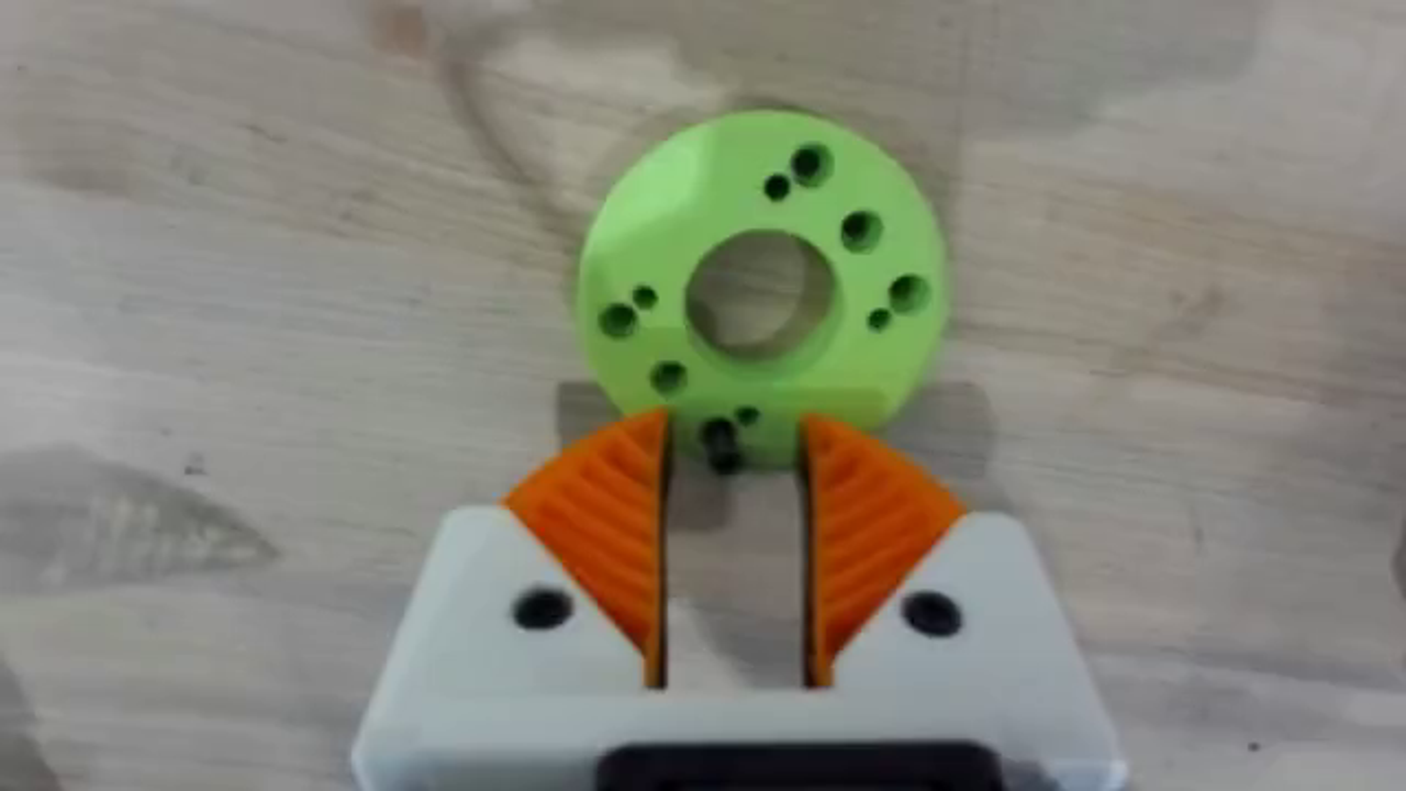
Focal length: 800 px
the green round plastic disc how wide approximately 8.5 centimetres
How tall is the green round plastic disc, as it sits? approximately 4.4 centimetres
